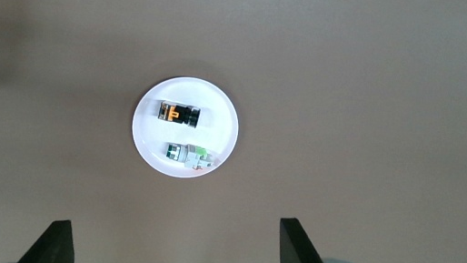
(1) The small white plate near (216, 132) width?
Solution: 18.3 centimeters.
(2) What's the distance to the small white plate near (216, 132) from the camera position?
Solution: 62.7 centimeters.
